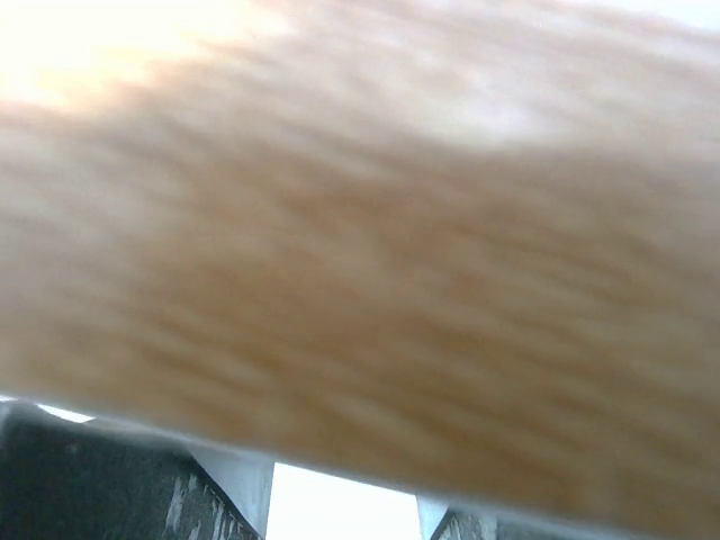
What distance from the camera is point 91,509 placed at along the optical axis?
4.3cm

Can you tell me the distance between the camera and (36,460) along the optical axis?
3.6 centimetres

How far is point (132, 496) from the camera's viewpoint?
0.164 ft

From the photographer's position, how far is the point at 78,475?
0.134 ft

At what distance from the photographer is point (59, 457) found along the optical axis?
39 millimetres

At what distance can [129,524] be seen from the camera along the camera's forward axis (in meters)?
0.049

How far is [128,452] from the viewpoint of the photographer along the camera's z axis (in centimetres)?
4.6

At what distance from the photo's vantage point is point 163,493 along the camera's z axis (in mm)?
56

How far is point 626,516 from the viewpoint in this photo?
3.0 centimetres
